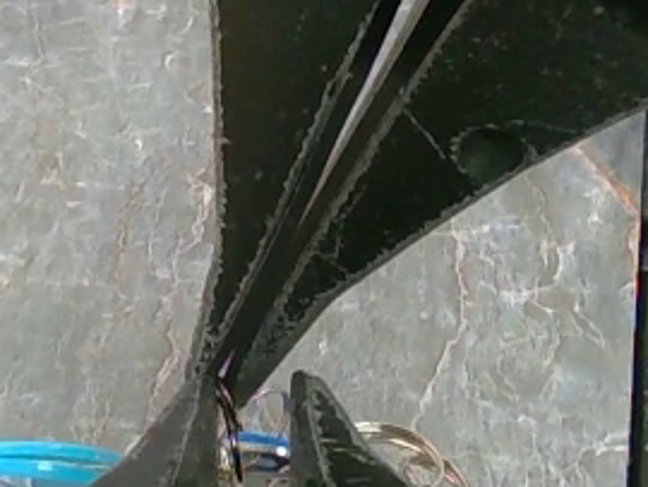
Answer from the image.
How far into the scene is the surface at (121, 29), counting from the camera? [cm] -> around 47.5 cm
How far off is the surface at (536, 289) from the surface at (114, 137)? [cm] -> around 19.5 cm
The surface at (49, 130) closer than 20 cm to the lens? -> nope
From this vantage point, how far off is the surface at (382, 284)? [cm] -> around 37.3 cm
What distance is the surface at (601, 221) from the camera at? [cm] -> around 40.2 cm
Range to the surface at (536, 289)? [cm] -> around 37.6 cm
